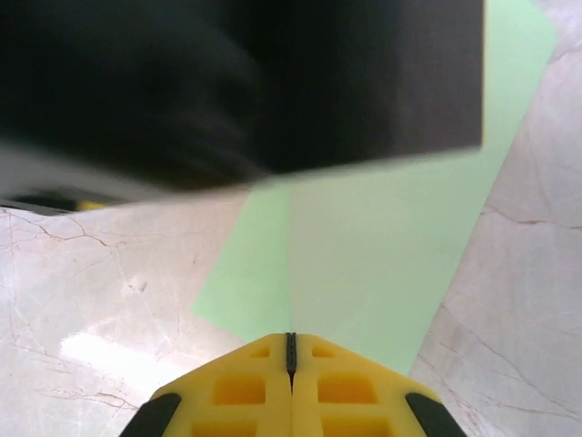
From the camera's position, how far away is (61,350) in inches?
6.30

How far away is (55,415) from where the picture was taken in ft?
0.514

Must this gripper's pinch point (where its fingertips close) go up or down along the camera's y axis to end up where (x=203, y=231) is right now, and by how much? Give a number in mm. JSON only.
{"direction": "up", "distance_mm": 30}

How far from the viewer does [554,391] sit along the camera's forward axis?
0.155 meters

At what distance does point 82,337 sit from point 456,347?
169 mm

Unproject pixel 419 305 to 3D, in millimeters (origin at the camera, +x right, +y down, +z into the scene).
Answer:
(60, 39, 160)

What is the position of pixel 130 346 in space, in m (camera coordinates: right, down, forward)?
(-0.070, 0.057, 0.160)

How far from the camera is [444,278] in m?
0.161

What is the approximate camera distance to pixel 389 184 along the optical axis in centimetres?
16.7

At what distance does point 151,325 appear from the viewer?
0.161 meters

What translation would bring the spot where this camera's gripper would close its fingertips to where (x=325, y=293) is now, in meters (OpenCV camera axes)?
(0.016, -0.002, 0.069)

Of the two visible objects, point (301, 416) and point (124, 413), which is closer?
point (301, 416)

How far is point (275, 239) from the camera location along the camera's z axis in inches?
6.48

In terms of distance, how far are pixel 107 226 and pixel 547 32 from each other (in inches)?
9.15

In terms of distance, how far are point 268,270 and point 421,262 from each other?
0.229 feet

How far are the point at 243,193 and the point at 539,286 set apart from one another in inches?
5.58

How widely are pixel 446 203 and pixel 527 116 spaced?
0.194 ft

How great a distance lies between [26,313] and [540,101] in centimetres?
26.1

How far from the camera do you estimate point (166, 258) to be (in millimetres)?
164

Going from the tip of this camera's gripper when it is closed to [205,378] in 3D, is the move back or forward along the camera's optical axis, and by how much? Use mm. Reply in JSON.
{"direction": "back", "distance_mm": 25}

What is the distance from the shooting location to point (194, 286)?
0.533ft

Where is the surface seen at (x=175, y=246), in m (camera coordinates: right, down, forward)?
(-0.051, 0.012, 0.165)

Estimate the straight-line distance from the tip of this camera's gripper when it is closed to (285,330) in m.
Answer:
0.069

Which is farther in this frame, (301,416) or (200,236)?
(200,236)
